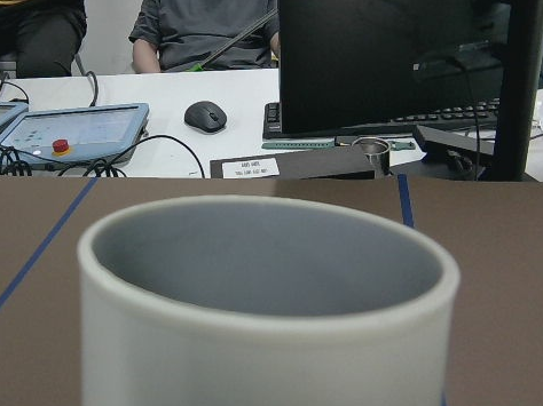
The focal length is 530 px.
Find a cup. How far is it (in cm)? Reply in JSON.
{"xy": [354, 347], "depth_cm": 9.4}
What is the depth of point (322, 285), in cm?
15.1
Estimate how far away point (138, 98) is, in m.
1.268
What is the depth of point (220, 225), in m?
0.157
